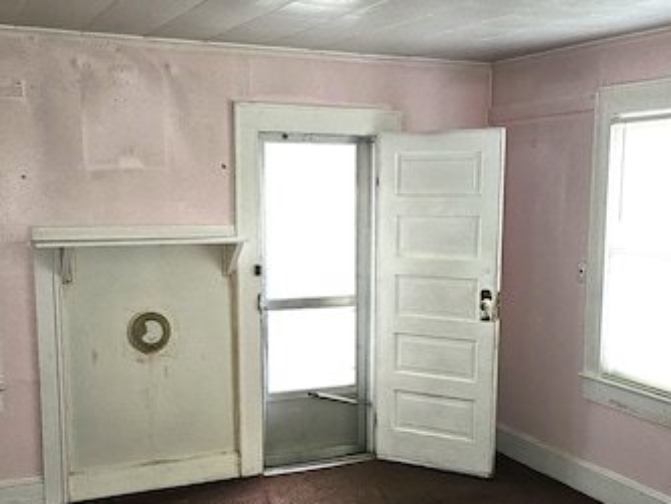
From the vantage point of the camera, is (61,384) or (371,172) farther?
(371,172)

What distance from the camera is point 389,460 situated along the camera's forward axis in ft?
17.2

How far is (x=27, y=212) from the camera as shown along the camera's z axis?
443 centimetres

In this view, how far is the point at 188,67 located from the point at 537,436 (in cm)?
297

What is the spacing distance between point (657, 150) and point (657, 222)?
36 centimetres

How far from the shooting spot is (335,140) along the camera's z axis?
5.27 m

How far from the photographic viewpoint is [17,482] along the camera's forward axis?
4.47m

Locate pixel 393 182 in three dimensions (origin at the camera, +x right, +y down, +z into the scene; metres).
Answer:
(0.35, -0.41, 5.15)

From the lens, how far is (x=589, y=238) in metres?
4.72

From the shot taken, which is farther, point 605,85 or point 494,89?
point 494,89

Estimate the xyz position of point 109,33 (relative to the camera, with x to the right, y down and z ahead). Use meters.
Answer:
(-1.15, -1.11, 4.53)

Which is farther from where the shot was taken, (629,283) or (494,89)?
(494,89)

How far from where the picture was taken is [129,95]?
4.63m

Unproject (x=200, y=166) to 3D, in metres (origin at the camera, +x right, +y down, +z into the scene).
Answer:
(-0.74, -0.46, 4.80)

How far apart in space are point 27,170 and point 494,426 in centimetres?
295

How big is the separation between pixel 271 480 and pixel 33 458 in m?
1.33

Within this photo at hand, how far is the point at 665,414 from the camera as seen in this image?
418cm

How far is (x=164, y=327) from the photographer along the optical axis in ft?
15.8

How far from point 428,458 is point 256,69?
2491 millimetres

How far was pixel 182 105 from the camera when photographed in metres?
4.75

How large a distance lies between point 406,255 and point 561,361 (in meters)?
1.12
